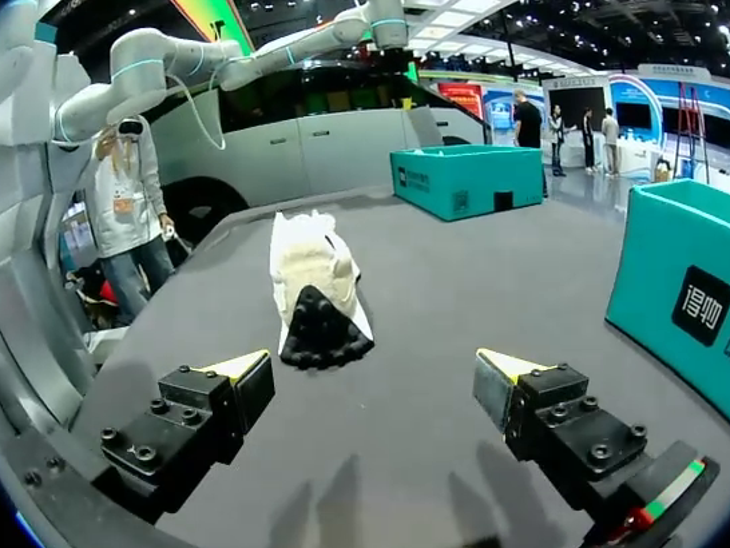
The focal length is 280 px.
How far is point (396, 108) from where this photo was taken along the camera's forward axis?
98.09 inches

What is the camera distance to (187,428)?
5.6 centimetres

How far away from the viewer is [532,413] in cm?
6.5

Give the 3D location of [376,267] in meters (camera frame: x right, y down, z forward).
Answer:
(0.017, -0.009, 0.428)

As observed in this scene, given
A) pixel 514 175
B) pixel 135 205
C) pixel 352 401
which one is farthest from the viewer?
pixel 135 205

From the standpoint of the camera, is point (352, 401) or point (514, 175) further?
point (514, 175)

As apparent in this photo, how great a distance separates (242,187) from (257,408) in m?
2.764

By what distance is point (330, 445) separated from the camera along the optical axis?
0.573ft

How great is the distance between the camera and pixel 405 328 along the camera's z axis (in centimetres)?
28.8

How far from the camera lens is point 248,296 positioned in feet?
1.314

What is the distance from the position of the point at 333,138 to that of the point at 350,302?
2.596 metres

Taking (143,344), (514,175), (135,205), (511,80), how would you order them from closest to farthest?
(143,344)
(514,175)
(135,205)
(511,80)

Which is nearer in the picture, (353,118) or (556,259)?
(556,259)

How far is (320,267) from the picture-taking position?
22.1cm

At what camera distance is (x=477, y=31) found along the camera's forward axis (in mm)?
4499

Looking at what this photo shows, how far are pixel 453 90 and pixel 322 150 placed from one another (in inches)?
191.41

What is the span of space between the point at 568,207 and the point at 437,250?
42.9cm

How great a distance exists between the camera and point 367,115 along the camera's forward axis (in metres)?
2.455

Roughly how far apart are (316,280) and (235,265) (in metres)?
0.380

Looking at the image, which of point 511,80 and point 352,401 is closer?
point 352,401

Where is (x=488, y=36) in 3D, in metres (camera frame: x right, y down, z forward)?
(3.029, -5.748, 4.595)

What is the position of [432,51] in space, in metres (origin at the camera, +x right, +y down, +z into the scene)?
(1.598, -5.264, 5.065)

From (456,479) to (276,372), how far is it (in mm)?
185
